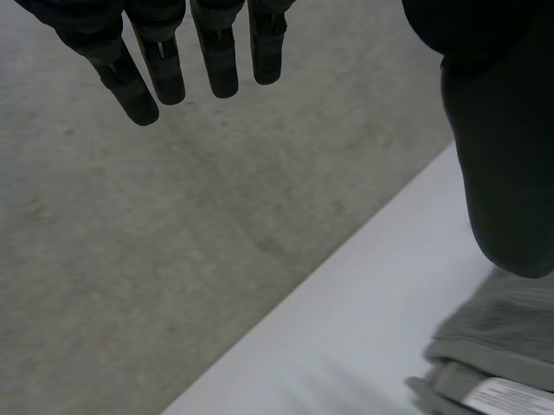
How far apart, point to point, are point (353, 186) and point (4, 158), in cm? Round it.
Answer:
~66 cm.
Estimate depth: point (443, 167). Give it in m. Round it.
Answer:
~0.76 m.
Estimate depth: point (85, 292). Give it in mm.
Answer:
~570 mm.
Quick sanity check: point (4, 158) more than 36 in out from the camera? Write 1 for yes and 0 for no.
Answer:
0
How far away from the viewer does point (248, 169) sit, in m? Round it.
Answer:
~0.69 m.
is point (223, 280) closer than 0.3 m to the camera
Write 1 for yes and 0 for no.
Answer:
0
